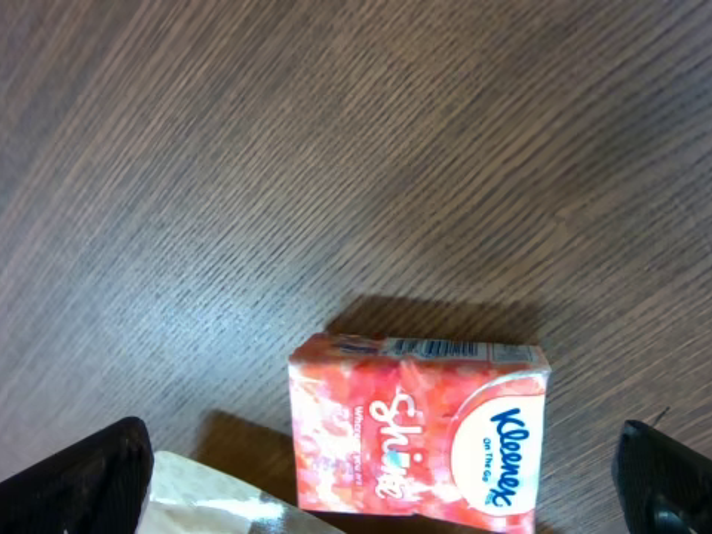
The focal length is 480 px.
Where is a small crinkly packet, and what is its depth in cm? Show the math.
Location: (419, 410)
Opposite edges: (293, 424), (541, 440)
Apparent size = sqrt((541 - 293)**2 + (440 - 424)**2) = 249 px
True size ~ 7.0 cm
Depth = focal length * true size / apparent size = 480 * 7.0 / 249 = 13.5 cm
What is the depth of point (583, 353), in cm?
15.0
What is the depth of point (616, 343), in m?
0.147
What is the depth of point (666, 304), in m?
0.141
